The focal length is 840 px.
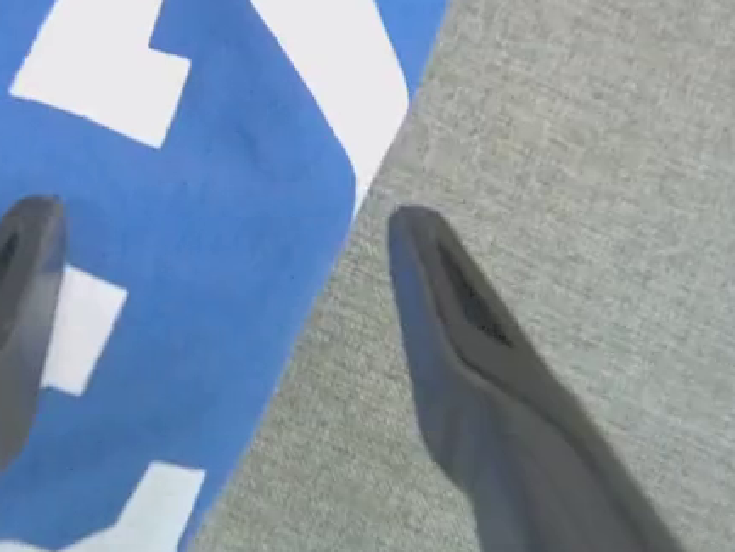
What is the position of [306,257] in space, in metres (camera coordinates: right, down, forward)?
(-0.010, -0.003, 0.145)

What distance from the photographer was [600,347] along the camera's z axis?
0.516 ft

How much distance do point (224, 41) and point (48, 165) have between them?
0.120ft

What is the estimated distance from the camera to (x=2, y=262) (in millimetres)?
93

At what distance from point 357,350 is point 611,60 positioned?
2.64 inches

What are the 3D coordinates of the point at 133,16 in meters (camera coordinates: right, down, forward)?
(-0.038, -0.043, 0.133)

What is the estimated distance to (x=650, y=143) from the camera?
155 mm

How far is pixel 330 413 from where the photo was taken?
0.501 ft

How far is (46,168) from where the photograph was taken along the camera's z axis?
13.3 cm

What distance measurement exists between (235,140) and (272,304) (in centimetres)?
2.9

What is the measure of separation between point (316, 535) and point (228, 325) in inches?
1.59

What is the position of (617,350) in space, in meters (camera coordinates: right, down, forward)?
(0.041, 0.012, 0.158)

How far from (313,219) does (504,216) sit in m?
0.034

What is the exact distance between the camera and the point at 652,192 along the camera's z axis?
0.513ft

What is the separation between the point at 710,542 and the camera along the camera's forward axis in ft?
0.537

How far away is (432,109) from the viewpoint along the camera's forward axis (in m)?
0.150

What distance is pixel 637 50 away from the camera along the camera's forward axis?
0.154 metres
